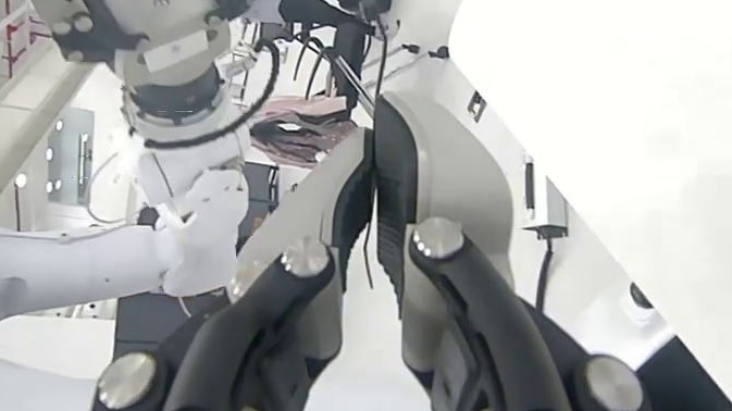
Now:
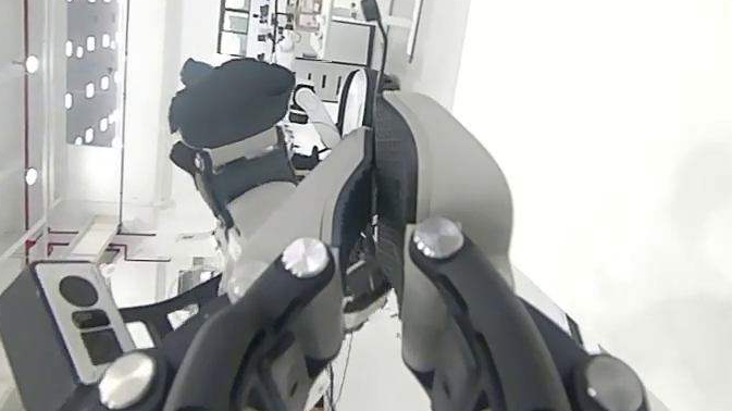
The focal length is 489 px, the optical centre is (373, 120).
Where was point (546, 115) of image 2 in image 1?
out of view
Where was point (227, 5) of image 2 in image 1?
out of view
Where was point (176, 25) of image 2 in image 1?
out of view
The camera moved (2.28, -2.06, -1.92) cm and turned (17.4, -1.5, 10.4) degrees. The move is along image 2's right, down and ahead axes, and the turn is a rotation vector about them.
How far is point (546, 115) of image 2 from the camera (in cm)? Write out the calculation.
Match in image 1: out of view, so can't triangulate
Estimated depth ≈ 53.9 cm
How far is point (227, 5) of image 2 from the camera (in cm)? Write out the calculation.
Match in image 1: out of view, so can't triangulate
Estimated depth ≈ 689.1 cm
